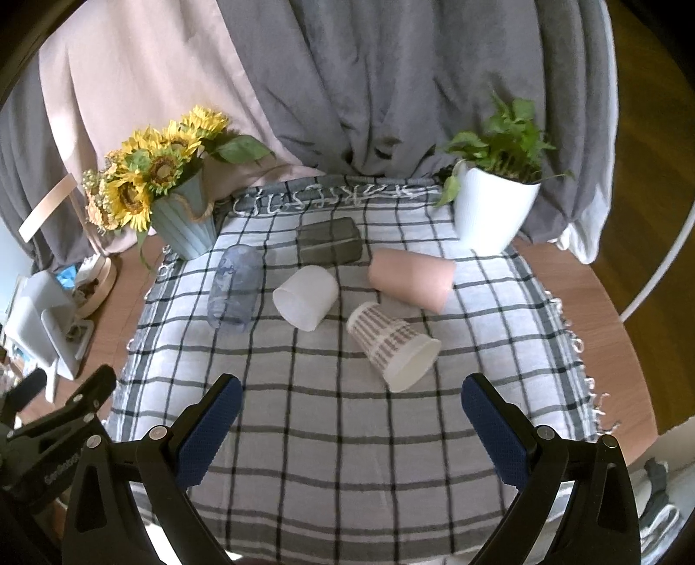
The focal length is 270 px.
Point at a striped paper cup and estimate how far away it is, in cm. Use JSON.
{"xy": [391, 343], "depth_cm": 26.0}
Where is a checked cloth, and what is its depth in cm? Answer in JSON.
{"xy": [339, 435], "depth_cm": 26.2}
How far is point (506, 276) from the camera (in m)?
0.384
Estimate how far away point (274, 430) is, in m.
0.267
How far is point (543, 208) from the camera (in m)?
0.396
